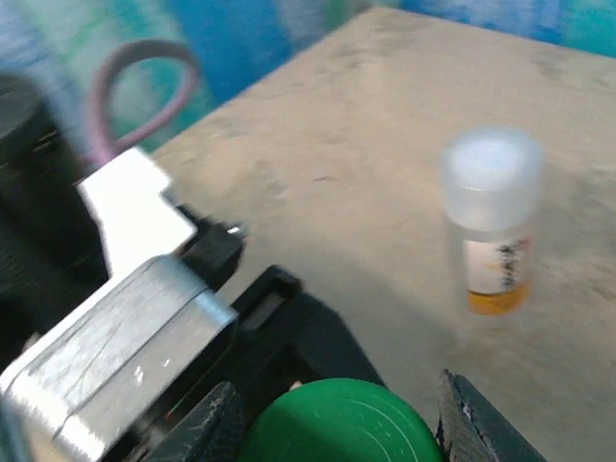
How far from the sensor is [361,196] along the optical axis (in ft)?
1.611

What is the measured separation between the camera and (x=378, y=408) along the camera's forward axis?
8.7cm

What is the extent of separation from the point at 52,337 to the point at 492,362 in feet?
1.026

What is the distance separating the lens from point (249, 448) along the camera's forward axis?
85mm

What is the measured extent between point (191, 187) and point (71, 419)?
51.4cm

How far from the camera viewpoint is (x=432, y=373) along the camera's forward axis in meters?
0.344

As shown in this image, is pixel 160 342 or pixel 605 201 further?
pixel 605 201

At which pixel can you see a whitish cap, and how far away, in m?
(492, 175), 0.256 m

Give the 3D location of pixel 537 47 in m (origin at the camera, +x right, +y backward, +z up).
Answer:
(0.289, -0.581, 0.231)

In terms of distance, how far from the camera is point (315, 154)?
56.0 cm

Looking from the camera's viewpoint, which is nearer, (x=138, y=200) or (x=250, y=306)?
(x=138, y=200)

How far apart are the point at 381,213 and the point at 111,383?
394 millimetres

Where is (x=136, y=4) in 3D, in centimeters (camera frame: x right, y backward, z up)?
(-22.1, -62.6, 29.3)

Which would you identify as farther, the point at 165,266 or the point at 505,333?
the point at 505,333

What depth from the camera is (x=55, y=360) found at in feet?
0.305

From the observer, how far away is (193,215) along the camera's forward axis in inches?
4.79

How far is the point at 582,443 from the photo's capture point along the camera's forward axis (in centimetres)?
28.5

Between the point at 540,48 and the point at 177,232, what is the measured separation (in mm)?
607
